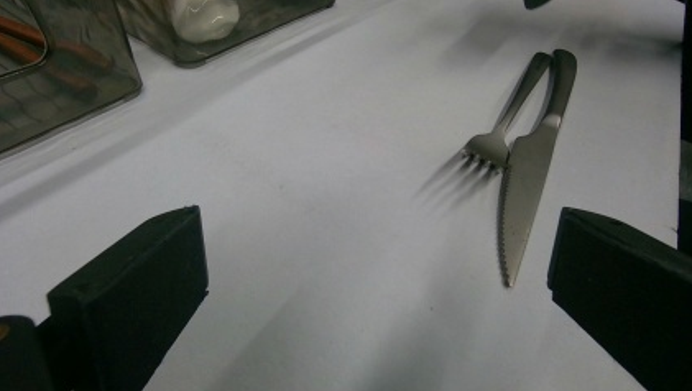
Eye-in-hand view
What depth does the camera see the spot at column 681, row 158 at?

Estimated at 9 inches.

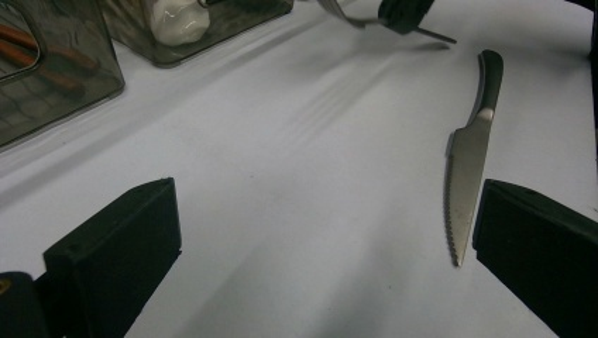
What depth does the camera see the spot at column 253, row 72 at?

Estimated at 8 inches.

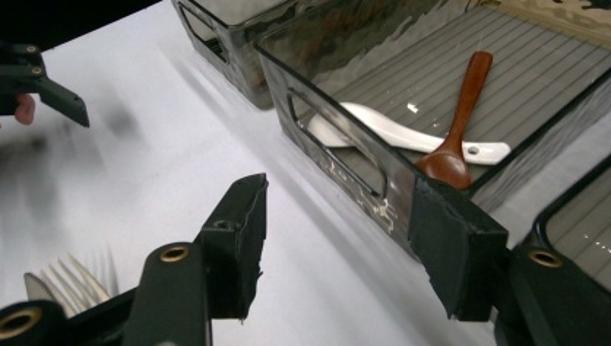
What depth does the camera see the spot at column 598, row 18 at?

Estimated at 10 inches.

